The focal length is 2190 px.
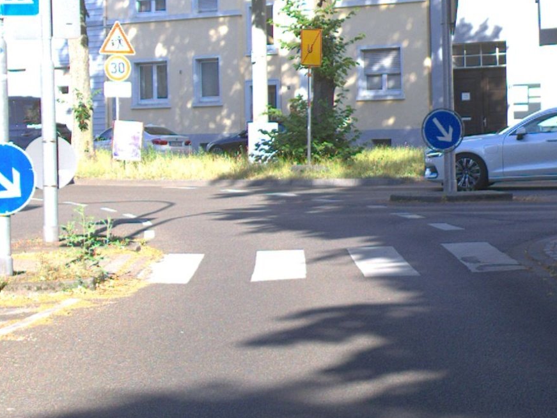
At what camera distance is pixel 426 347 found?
1384cm

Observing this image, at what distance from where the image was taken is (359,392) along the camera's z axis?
38.6ft

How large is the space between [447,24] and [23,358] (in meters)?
52.8

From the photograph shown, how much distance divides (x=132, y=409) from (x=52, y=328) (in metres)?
3.97

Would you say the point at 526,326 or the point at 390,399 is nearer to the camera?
the point at 390,399

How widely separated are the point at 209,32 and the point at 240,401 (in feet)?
201

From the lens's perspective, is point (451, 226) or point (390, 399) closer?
point (390, 399)

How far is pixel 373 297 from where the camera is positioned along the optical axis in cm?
1729

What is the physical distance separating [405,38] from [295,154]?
2203 centimetres

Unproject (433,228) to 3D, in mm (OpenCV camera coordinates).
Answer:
(1841, 225, 26030)

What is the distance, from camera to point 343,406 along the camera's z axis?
11.3 metres

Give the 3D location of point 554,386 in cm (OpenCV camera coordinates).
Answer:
(151, 96, 1198)

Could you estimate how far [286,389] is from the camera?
12021 millimetres

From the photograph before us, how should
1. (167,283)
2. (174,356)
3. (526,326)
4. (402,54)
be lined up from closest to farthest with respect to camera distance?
(174,356) → (526,326) → (167,283) → (402,54)

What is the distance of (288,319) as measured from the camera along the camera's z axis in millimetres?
15687

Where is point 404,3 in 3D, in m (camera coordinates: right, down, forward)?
(3.82, -6.19, 66.33)

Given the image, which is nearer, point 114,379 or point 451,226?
point 114,379

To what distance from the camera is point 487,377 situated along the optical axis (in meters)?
12.3

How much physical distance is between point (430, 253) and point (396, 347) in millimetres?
8124

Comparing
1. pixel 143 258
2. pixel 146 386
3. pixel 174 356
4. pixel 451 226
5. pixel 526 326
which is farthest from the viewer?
pixel 451 226

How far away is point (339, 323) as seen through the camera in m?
15.3

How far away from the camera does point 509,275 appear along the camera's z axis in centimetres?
1904

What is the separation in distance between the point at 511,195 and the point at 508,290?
49.0 ft
